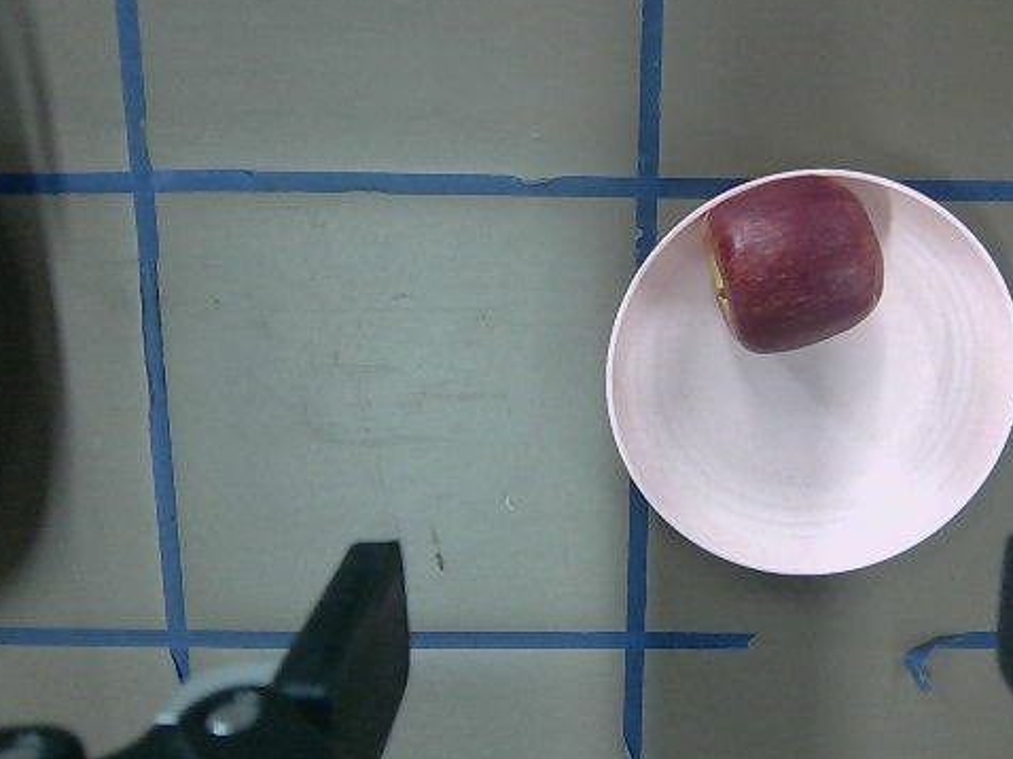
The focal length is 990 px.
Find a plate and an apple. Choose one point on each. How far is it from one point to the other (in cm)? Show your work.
Plate: pixel (816, 459), depth ~ 50.0 cm
Apple: pixel (797, 272), depth ~ 40.2 cm
Gap across the image ~ 9.3 cm
Depth gap = 50.0 - 40.2 = 9.8 cm
Straight-line distance = sqrt(gap across the image**2 + depth gap**2) = sqrt(9.3**2 + 9.8**2) = 13.5 cm
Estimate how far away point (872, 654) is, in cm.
53.1
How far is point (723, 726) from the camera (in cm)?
53.8
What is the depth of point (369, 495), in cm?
50.6
